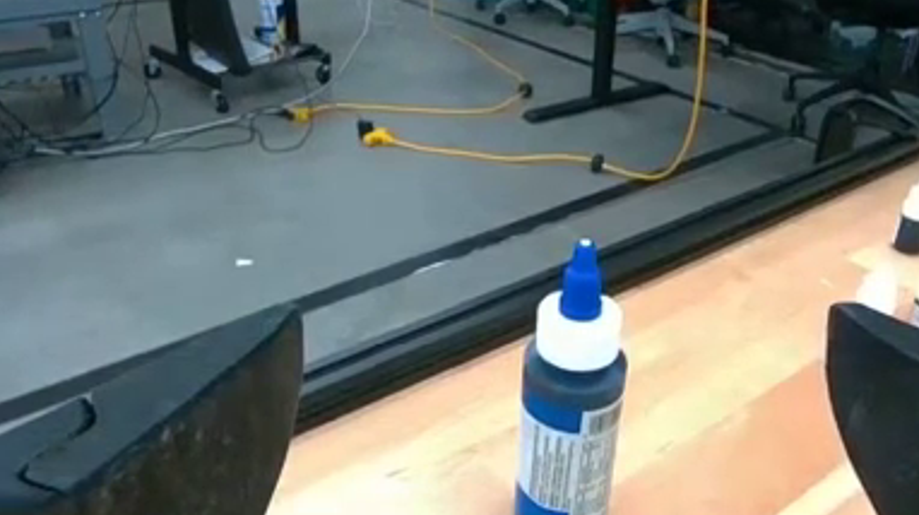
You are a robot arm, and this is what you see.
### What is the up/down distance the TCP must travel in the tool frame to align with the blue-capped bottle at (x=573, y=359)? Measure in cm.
You need 7.3 cm down.

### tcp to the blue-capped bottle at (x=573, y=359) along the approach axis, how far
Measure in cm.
Approximately 11.7 cm.

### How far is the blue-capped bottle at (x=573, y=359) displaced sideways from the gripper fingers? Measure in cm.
Just about 1.3 cm to the right.

